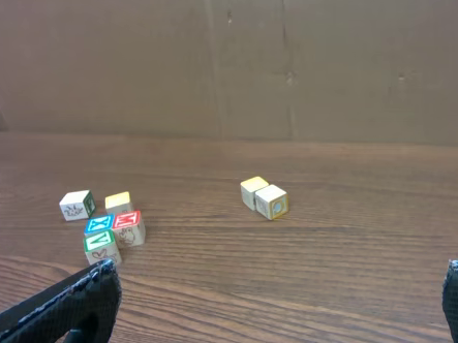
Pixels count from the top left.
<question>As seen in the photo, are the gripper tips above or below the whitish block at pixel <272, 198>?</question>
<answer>below</answer>
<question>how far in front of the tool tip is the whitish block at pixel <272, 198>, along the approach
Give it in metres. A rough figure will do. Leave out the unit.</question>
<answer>0.29</answer>
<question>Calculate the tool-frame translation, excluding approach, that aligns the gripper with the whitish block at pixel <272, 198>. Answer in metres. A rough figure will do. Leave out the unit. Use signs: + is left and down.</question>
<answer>(0.01, 0.15)</answer>
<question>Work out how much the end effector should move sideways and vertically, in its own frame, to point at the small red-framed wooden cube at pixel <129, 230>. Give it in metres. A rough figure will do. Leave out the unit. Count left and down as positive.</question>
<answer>(0.18, 0.17)</answer>
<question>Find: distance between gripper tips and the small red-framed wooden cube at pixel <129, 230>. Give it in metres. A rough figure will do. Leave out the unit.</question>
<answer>0.35</answer>
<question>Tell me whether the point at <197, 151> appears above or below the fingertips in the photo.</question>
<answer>above</answer>
